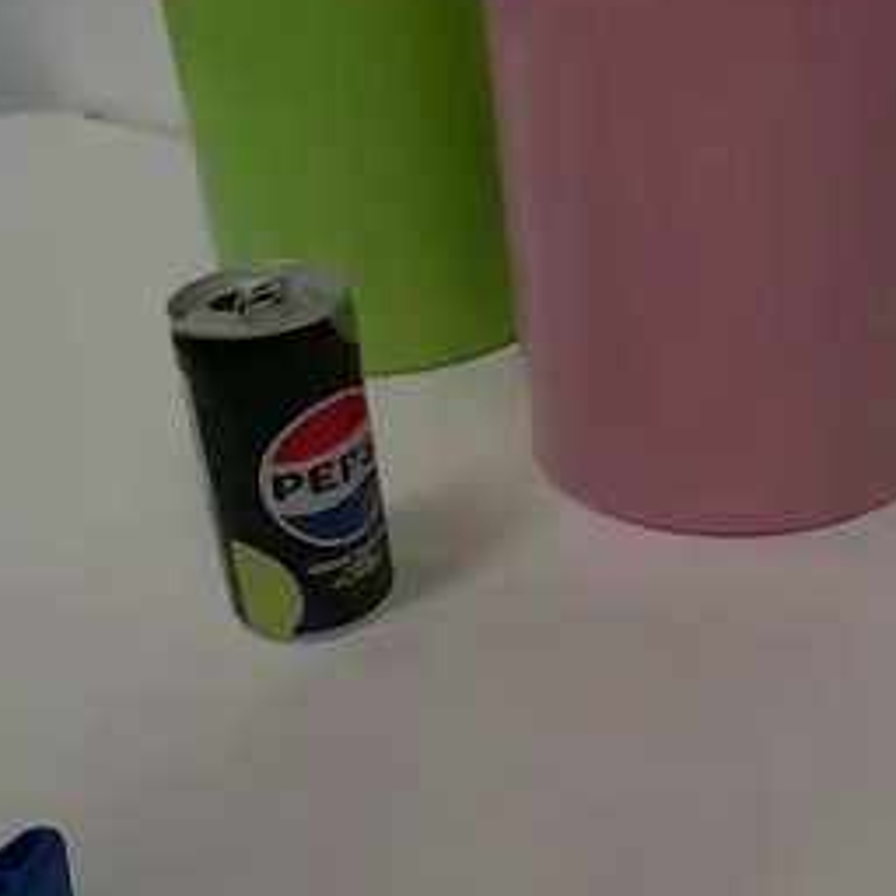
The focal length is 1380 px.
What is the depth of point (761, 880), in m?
0.321
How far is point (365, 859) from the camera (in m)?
0.335
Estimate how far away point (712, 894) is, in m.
0.319
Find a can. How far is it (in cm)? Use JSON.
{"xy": [274, 390], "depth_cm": 37.8}
